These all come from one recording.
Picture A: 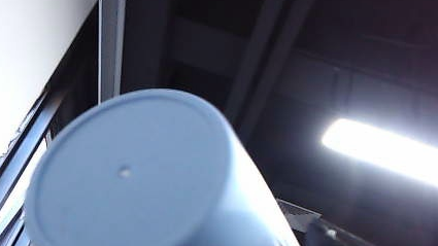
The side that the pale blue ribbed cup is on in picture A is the left.
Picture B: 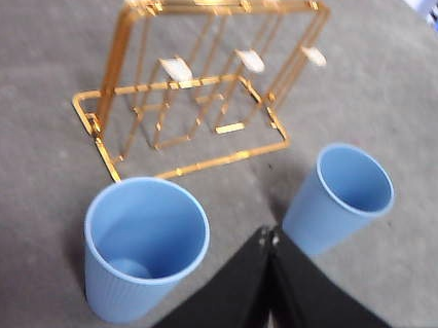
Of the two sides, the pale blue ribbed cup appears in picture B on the left.
